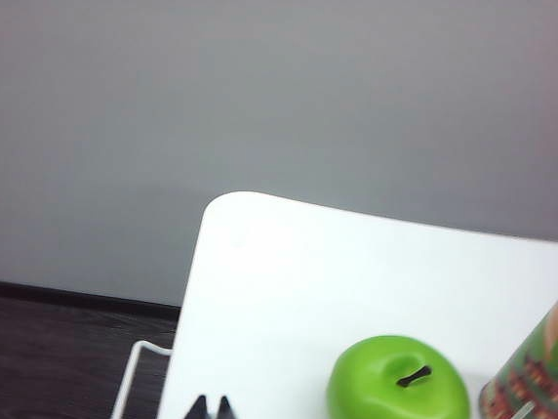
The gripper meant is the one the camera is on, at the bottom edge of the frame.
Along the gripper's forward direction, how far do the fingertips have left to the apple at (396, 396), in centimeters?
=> 10.1
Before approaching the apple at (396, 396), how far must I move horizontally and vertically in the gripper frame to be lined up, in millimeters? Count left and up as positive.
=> (-84, -109)
